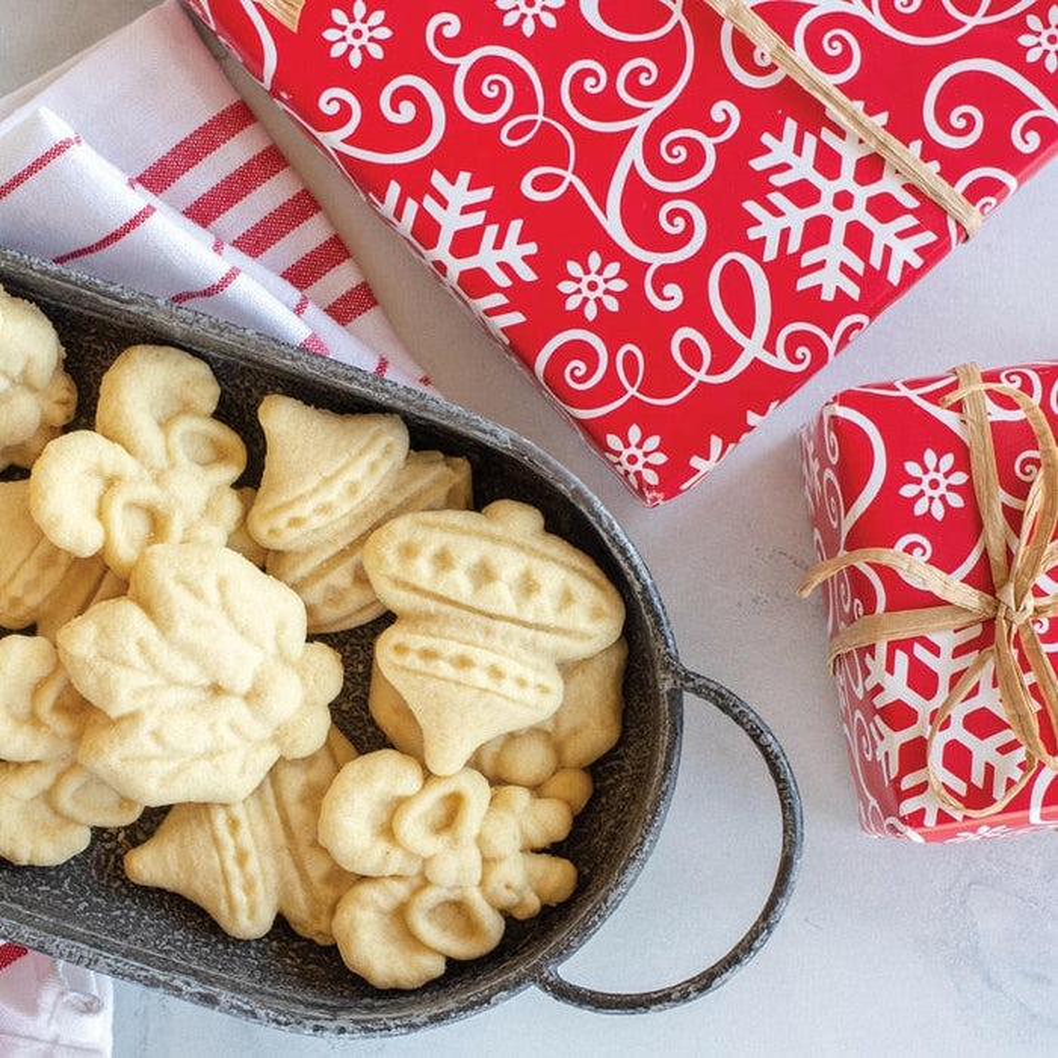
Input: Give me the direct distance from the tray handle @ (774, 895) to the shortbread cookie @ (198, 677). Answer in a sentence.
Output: The distance is about 11.4 cm.
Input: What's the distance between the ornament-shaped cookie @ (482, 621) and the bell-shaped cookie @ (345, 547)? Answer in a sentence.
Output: That's roughly 3.3 cm.
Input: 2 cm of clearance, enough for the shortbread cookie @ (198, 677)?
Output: Nope.
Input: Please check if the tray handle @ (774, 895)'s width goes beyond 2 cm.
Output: Yep.
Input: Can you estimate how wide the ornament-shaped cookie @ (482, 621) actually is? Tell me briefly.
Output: Somewhere near 4.4 cm.
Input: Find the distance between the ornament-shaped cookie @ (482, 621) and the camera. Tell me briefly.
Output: Roughly 38.9 cm from the viewpoint.
